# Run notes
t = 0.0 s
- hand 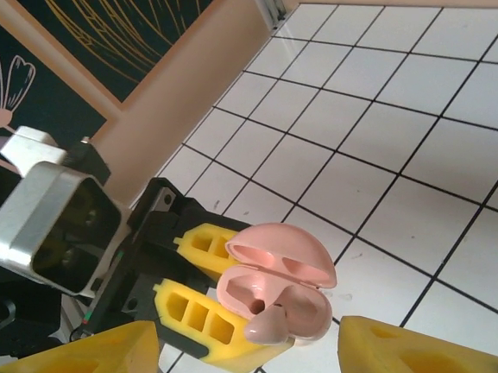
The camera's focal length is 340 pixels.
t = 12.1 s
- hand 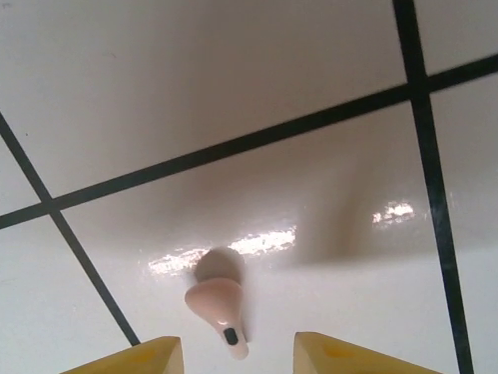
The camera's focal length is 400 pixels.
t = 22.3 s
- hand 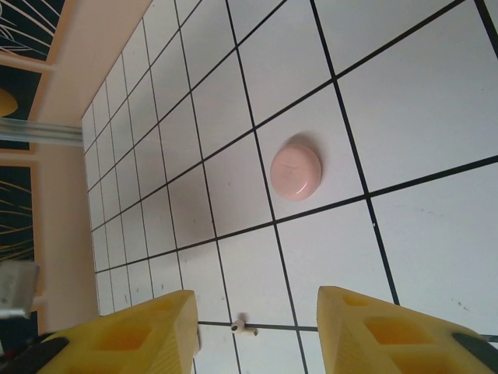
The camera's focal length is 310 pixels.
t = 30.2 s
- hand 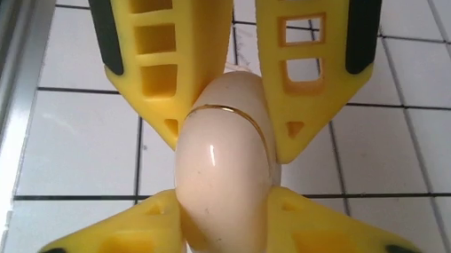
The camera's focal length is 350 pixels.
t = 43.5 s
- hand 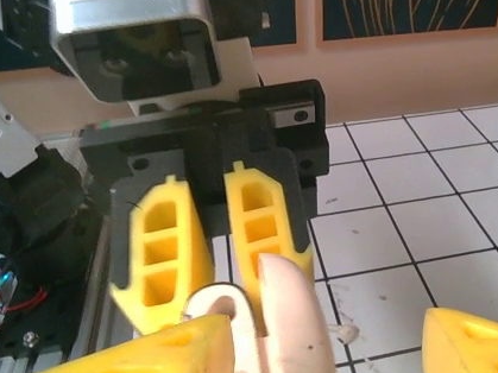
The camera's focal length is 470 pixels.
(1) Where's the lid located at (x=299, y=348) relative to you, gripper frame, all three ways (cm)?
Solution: 0.6 cm left, then 1.8 cm down, then 1.3 cm forward
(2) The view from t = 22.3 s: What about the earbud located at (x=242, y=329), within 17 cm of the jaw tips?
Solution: no
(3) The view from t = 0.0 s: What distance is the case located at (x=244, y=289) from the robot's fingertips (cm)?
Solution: approximately 5.3 cm
